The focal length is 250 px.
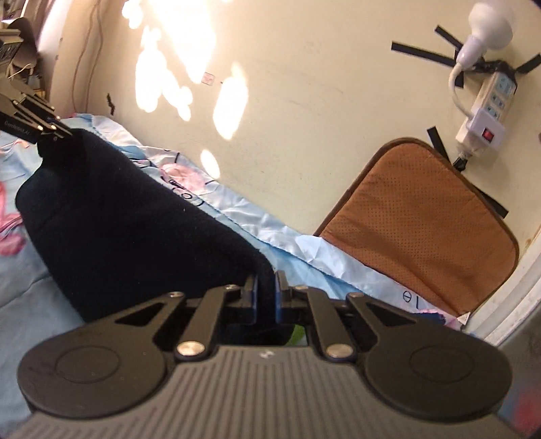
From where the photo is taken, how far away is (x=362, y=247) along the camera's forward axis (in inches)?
16.97

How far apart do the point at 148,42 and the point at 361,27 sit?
52.1cm

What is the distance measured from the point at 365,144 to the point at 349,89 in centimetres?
9.6

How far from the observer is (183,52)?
46.5cm

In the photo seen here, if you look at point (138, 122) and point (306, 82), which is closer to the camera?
point (306, 82)

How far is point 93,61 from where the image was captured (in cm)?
60.3

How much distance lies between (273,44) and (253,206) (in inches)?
12.86

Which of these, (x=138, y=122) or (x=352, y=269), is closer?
(x=352, y=269)

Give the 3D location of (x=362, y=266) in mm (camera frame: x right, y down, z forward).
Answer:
(178, 88, 424)

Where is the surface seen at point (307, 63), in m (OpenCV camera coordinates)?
(0.076, -0.270, 0.377)

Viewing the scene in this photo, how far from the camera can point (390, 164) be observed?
0.36m

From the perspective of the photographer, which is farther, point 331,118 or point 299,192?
point 299,192

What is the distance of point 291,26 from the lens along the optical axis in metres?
0.36

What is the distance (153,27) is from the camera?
1.534ft

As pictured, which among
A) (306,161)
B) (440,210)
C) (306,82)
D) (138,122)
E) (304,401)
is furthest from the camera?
(138,122)

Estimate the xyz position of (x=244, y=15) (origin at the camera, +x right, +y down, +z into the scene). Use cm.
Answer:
(-3.9, -40.5, 38.0)

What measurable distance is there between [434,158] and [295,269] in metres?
0.29

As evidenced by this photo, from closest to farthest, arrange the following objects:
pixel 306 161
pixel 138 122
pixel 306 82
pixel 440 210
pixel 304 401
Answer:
pixel 304 401, pixel 440 210, pixel 306 82, pixel 306 161, pixel 138 122

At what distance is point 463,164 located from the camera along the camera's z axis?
31.6 cm

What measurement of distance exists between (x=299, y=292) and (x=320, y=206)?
0.38 meters

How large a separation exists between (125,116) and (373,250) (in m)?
0.72

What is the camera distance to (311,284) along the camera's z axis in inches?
14.89

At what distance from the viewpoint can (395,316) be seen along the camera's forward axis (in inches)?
2.77
